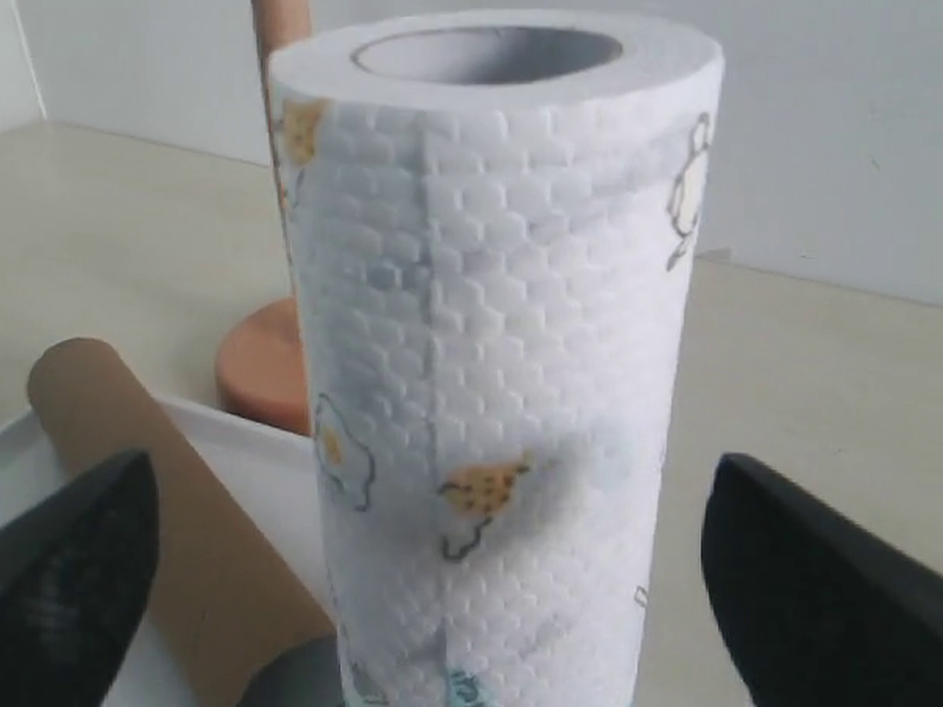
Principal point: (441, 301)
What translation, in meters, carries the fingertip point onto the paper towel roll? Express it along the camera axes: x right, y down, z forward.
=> 0.008, -0.051, -0.006
